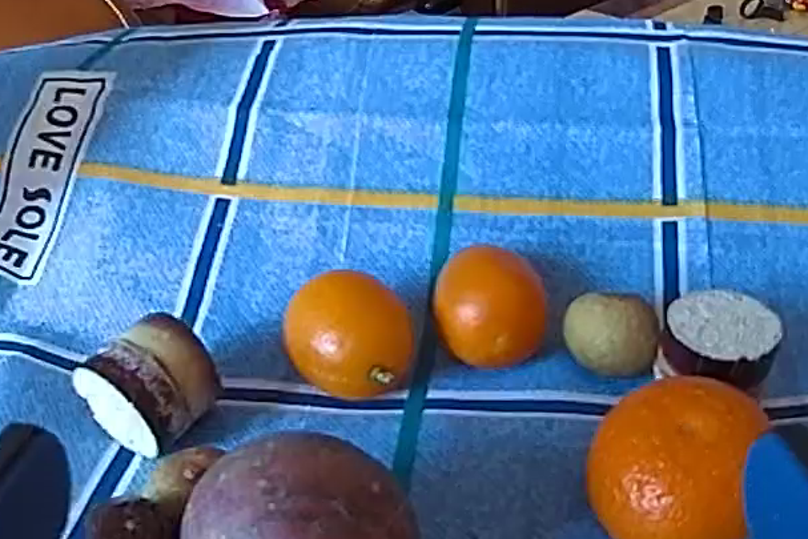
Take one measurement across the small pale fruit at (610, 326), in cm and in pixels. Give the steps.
Real size ≈ 2.5 cm
Endpoints: (610, 292), (610, 378)
Size in pixels = 378 − 292 = 86 px
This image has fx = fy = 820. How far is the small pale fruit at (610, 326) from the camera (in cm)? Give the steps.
Distance = focal length × real size / size in pixels = 820 × 2.5 / 86 = 23.8 cm
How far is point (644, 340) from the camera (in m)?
0.222
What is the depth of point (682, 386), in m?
0.182
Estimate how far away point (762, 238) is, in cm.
26.3
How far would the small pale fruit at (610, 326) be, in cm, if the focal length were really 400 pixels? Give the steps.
Distance = focal length × real size / size in pixels = 400 × 2.5 / 86 = 11.6 cm
